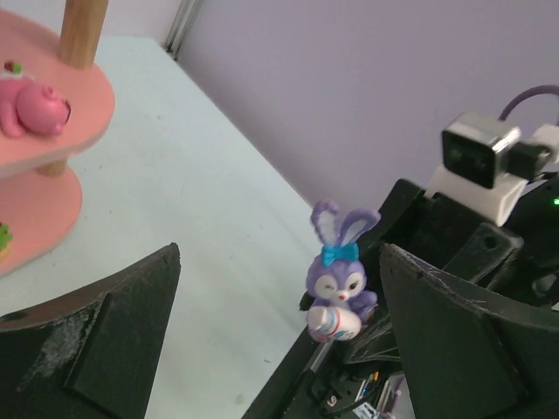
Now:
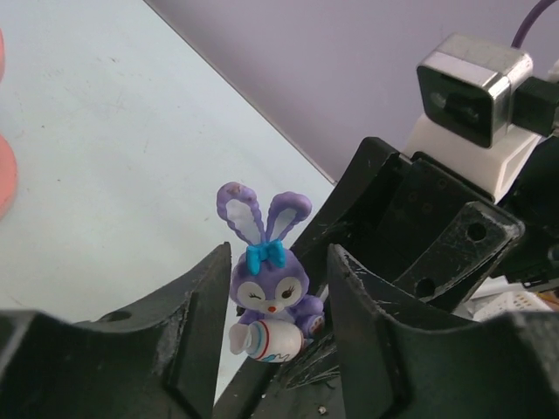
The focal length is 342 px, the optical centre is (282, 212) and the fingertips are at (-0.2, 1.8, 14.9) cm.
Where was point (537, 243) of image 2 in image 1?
[526, 276]
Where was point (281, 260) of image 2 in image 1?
[355, 258]
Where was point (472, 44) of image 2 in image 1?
[480, 118]
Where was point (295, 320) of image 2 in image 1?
[353, 310]
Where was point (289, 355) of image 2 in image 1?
[353, 333]
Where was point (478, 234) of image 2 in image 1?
[491, 244]
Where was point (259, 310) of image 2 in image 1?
[330, 298]
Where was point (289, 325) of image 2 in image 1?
[351, 312]
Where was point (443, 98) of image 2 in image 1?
[459, 153]
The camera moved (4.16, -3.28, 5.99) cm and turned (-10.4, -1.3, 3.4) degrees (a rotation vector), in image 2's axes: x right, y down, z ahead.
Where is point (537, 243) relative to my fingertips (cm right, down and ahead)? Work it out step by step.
In image 1: (526, 276)
Lens distortion: small
Without the rotation = (526, 276) rotated by (10.4, 1.3, -3.4) degrees = (536, 199)
Disparity in y = 199 - 243 = -44 px
Pixels from centre = 199 - 212 = -13 px
Depth = (focal length × move down - pixels from centre × move ahead) / disparity = (342 × (-3.28) - (-13) × 5.99) / (-44) = (-1121.76 - (-77.87)) / (-44) = -1043.89 / (-44) = 23.7 cm
Right of the camera ≈ 17.9 cm
Down from the camera ≈ 2.2 cm
From the fingertips = (right, down, depth) - fingertips = (17.9, 2.2, 23.7) - (-0.2, 1.8, 14.9) = (18.1, 0.4, 8.8) cm
Between the fingers? no
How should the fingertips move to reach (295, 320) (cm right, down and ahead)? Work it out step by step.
In image 1: (353, 310)
Lens distortion: small
Without the rotation = (353, 310) rotated by (10.4, 1.3, -3.4) degrees = (362, 241)
Disparity in y = 241 - 320 = -79 px
Pixels from centre = 241 - 212 = 29 px
Depth = (focal length × move down - pixels from centre × move ahead) / disparity = (342 × (-3.28) - 29 × 5.99) / (-79) = (-1121.76 - 173.71) / (-79) = -1295.47 / (-79) = 16.4 cm
Right of the camera = (x - centre x) × depth / focal length = (295 - 282) × 16.4 / 342 = 0.6 cm
Down from the camera = (y - centre y) × depth / focal length = (320 - 212) × 16.4 / 342 = 5.2 cm
From the fingertips = (right, down, depth) - fingertips = (0.6, 5.2, 16.4) - (-0.2, 1.8, 14.9) = (0.8, 3.4, 1.5) cm
Between the fingers? no
